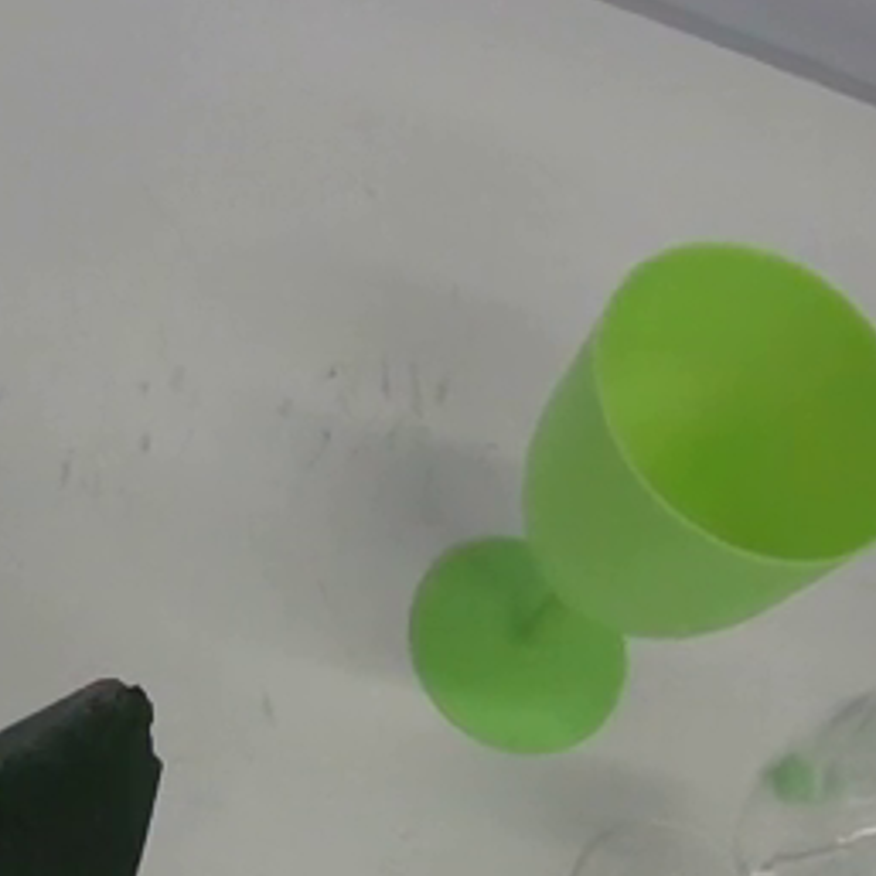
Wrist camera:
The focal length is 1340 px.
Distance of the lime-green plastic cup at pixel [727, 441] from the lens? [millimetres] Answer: roughly 364 mm
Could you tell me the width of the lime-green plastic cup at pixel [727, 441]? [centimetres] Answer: roughly 6.9 cm
